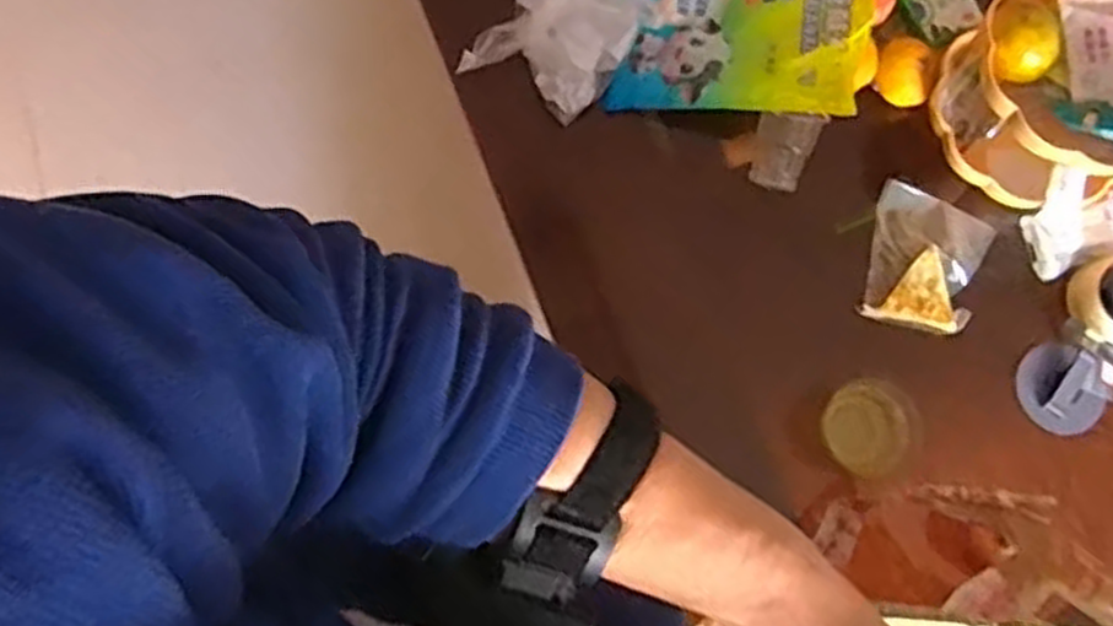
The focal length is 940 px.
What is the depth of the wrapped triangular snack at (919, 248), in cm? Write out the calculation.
Endpoints: (940, 198), (898, 325)
True size ~ 13.6 cm
Size in the image = sqrt((940 - 898)**2 + (325 - 198)**2) = 134 px
Depth = focal length * true size / size in the image = 940 * 13.6 / 134 = 95.4 cm
